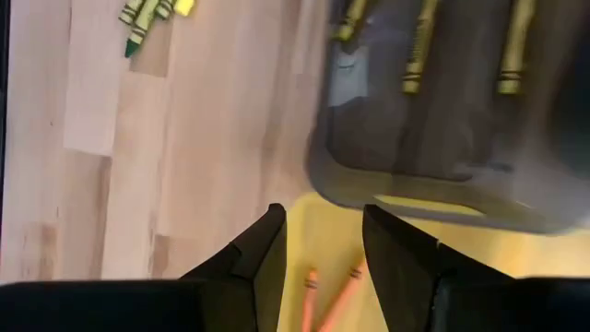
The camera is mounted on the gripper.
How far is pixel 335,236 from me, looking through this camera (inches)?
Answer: 9.1 inches
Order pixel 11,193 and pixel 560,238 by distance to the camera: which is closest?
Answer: pixel 560,238
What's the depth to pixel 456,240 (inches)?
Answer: 8.8 inches
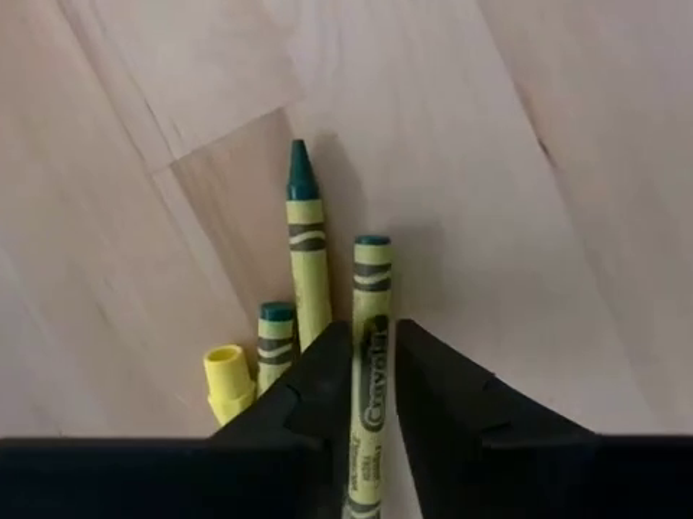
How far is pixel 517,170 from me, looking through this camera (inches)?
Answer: 4.4 inches
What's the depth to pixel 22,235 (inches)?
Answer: 4.6 inches
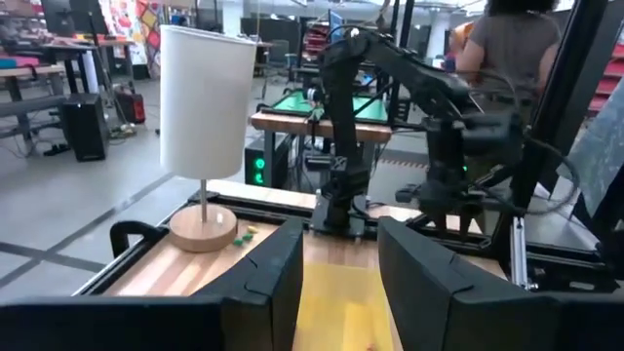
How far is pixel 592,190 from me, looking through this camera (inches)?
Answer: 91.1 inches
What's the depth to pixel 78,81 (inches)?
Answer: 146.2 inches
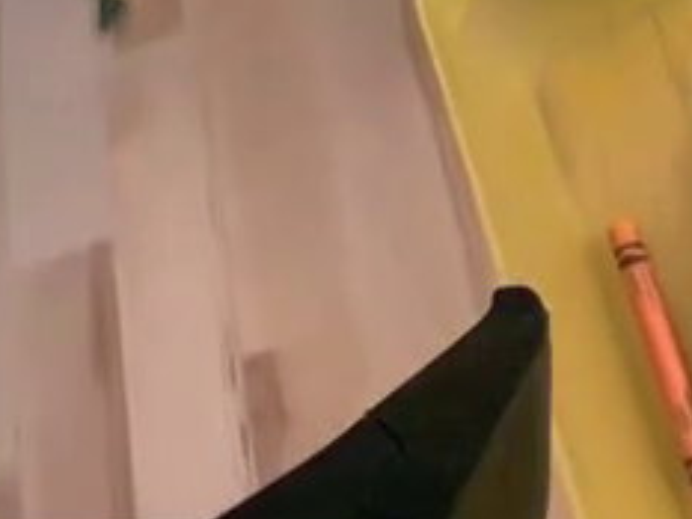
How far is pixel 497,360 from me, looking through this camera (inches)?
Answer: 3.3 inches
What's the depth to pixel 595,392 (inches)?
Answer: 10.5 inches
